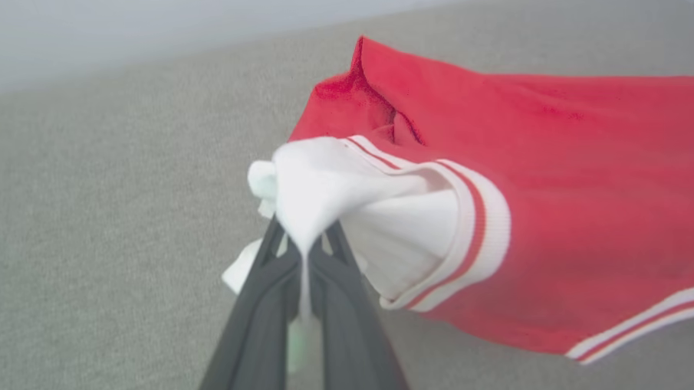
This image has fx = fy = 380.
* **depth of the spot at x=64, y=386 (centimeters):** 20.8
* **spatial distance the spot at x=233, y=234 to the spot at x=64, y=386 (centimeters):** 13.4
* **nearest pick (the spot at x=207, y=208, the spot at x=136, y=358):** spot at x=136, y=358
